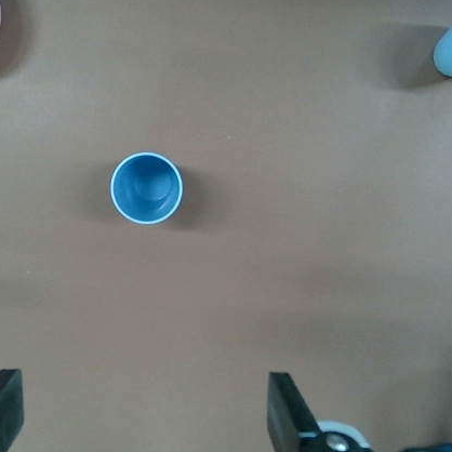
How far is the cup at (146, 180) laterally from where the fingertips are?
Options: right by 2.6 centimetres | left by 2.6 centimetres
Answer: left by 2.6 centimetres
Along the gripper's pointing direction, would the cup at (146, 180) lie beyond a 60 centimetres advance?
Options: No | Yes
Answer: No
State the up/down offset of the cup at (146, 180) from the gripper's pointing line in the gripper's frame.
Options: up by 8.0 centimetres | down by 8.0 centimetres
Answer: up by 8.0 centimetres
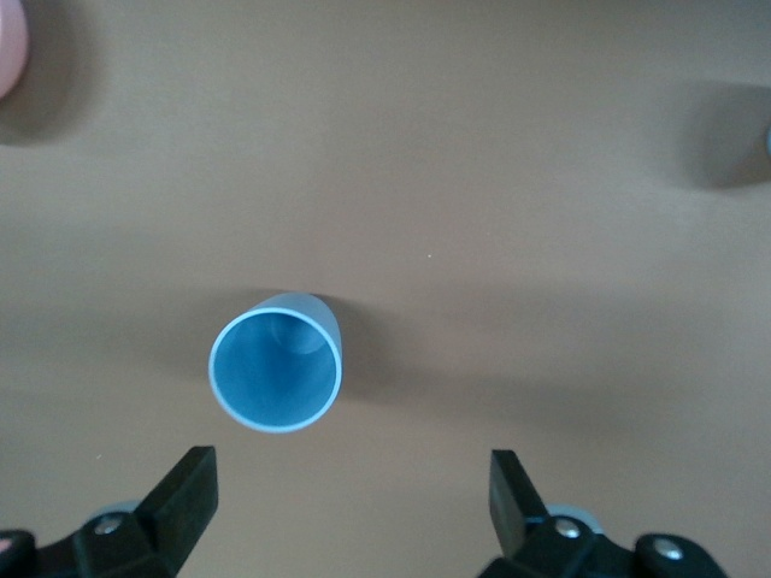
How far is the cup at (277, 355) laterally from where the fingertips are?
Options: left by 7.6 centimetres | right by 7.6 centimetres
Answer: left by 7.6 centimetres
Along the gripper's pointing direction, would the cup at (277, 355) lie beyond a 50 centimetres advance?
Options: No | Yes
Answer: No
